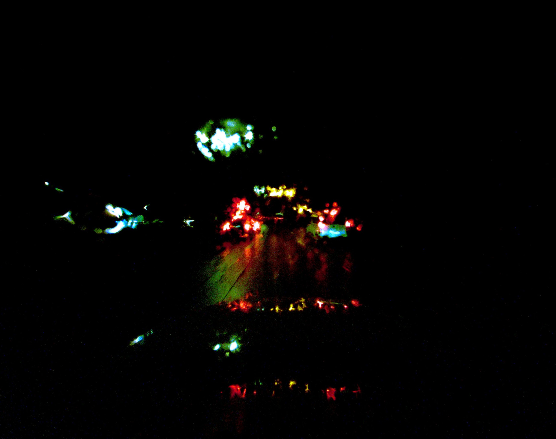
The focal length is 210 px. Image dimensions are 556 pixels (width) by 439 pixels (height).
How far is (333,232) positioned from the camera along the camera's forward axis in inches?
434

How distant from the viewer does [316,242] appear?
11073 mm

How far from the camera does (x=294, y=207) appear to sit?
71.6m

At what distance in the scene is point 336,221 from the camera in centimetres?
1108

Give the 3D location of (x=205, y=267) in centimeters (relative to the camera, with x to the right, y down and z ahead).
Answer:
(-246, 156, 671)

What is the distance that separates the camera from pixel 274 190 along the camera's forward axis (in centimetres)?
3916

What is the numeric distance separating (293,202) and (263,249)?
2382 inches

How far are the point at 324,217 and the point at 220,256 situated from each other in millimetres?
5638

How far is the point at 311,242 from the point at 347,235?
6.40ft

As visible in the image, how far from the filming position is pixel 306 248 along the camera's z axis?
1064 centimetres

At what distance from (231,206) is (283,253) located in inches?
871

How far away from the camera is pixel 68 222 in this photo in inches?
1995

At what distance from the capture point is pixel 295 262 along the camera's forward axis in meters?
7.17

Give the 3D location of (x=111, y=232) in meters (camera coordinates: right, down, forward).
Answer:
(-16.37, 1.38, 19.97)

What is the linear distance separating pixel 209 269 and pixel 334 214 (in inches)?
281

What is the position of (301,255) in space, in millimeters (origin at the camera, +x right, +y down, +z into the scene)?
(768, 1472, 8258)

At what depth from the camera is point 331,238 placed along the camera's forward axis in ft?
35.9
